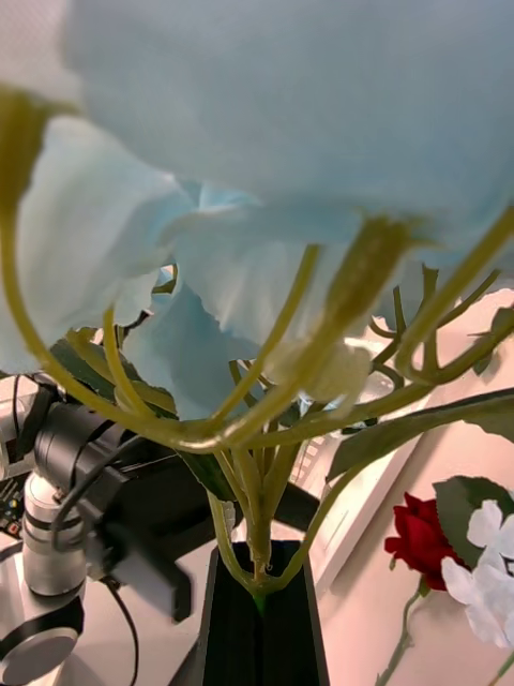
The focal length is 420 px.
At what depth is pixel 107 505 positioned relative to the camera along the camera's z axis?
0.782 feet

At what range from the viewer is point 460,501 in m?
0.35

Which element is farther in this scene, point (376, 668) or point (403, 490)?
point (403, 490)

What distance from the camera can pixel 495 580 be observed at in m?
0.28

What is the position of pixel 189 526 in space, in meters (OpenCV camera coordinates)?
(-0.039, 0.113, 0.260)

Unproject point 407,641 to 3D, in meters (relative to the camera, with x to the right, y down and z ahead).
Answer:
(0.161, 0.307, 0.430)

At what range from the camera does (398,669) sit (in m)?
0.42

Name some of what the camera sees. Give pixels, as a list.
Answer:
- blue flower (278, 162)

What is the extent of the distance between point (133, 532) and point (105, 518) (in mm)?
18

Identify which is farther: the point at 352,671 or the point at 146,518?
the point at 352,671

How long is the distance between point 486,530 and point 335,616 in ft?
1.05

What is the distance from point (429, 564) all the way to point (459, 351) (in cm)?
31.5

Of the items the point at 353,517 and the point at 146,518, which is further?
the point at 353,517

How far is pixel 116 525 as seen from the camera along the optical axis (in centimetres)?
24.1

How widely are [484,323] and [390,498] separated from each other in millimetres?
279

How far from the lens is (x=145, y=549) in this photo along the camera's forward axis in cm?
23.6

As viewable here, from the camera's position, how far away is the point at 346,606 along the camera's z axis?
1.754ft

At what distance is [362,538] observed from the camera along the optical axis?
0.58 meters
